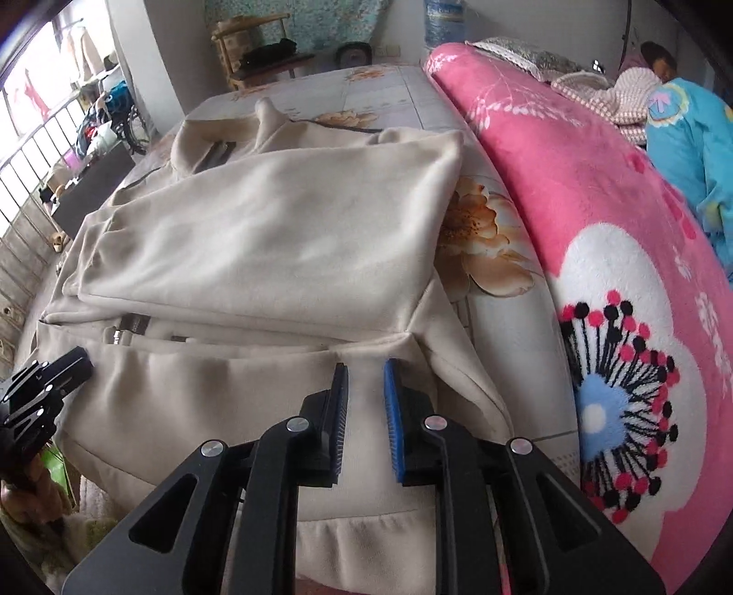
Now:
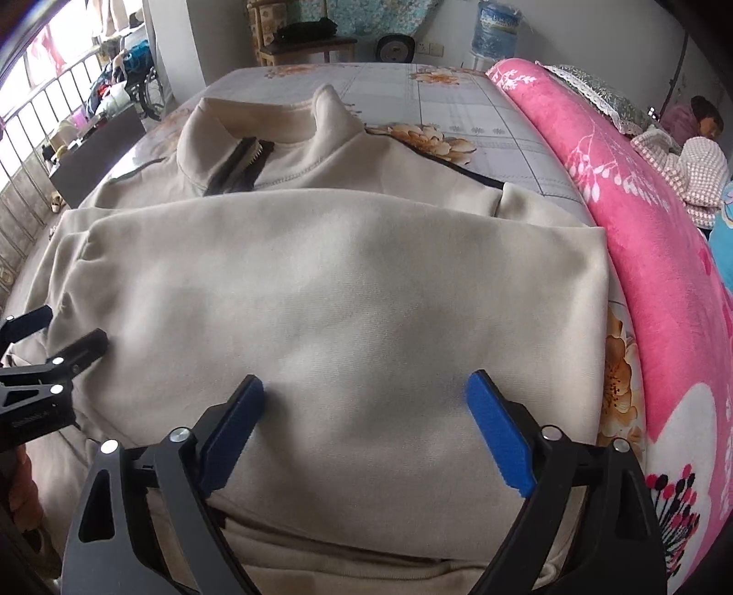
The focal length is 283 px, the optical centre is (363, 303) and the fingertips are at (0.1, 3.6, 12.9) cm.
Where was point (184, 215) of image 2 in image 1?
[179, 188]
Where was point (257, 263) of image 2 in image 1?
[221, 199]
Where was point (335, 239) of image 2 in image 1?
[261, 175]
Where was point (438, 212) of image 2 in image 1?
[323, 150]
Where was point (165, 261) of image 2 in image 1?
[167, 216]
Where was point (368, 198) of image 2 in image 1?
[281, 153]
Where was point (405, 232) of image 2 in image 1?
[300, 162]
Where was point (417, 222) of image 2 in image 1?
[308, 156]
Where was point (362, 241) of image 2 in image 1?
[275, 172]
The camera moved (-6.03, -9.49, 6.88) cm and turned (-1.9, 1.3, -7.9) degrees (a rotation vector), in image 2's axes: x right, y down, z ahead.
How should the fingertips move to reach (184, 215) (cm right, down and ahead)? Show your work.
Same point in image 1: (179, 188)
Lens distortion: too large to triangulate
Estimated depth ≈ 15.1 cm
Right of the camera ≈ -11.6 cm
Down from the camera ≈ -5.8 cm
From the fingertips = (right, down, depth) − fingertips = (-11.6, -5.8, 15.1) − (0.1, 3.6, 12.9) = (-11.7, -9.4, 2.2) cm
Would the fingertips close on that exact spot? no
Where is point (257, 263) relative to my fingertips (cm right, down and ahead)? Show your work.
Same point in image 1: (221, 199)
Lens distortion: too large to triangulate
Estimated depth ≈ 14.0 cm
Right of the camera ≈ -5.5 cm
Down from the camera ≈ -2.1 cm
From the fingertips = (right, down, depth) − fingertips = (-5.5, -2.1, 14.0) − (0.1, 3.6, 12.9) = (-5.6, -5.7, 1.1) cm
Would the fingertips close on that exact spot? no
